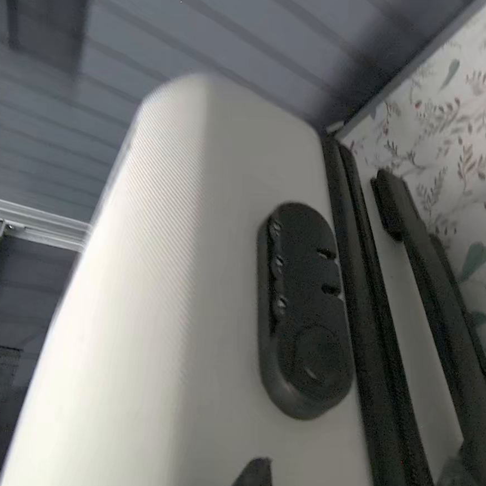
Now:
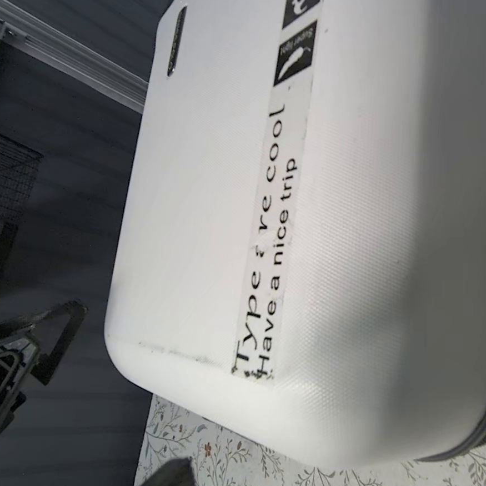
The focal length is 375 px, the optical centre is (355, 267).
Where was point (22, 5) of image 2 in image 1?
[18, 202]
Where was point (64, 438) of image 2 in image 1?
out of view
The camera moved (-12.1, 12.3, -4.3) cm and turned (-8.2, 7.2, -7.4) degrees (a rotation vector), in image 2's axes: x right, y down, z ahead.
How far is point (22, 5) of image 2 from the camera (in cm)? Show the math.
In image 1: (18, 202)
Lens distortion: small, but non-square pixels can throw off triangulation
Depth by eye ≈ 62.0 cm
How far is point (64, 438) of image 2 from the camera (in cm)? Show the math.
In image 1: out of view, so can't triangulate
Depth by eye ≈ 65.9 cm
